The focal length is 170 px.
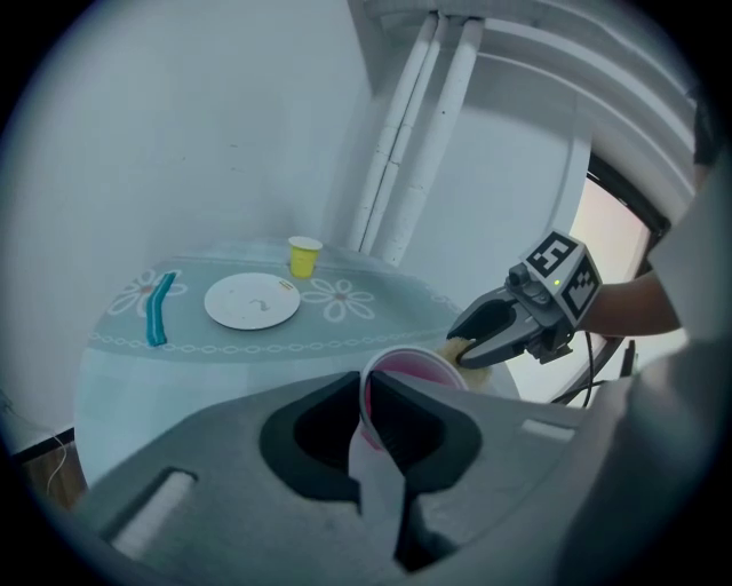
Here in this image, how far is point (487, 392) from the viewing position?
232mm

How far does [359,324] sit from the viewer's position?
30.2 centimetres

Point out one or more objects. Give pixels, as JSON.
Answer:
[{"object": "red cup", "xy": [410, 370]}]

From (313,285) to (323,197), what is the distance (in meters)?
0.669

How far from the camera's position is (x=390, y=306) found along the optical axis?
1.289 feet

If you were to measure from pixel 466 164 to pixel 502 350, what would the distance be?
33.21 inches

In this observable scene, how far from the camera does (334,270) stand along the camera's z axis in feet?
1.522

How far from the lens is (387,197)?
2.075ft

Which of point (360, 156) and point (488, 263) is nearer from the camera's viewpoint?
point (488, 263)

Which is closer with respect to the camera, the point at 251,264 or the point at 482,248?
the point at 251,264

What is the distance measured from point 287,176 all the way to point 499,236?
942 millimetres

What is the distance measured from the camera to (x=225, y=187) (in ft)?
1.446

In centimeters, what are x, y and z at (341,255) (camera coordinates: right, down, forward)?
(-8.4, -11.5, 58.6)

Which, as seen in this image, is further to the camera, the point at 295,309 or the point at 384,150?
the point at 384,150

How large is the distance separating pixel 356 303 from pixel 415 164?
21.77 inches

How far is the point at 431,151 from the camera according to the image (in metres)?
0.492

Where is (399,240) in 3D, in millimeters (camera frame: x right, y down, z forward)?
(132, -186, 646)

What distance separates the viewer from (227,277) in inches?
11.42
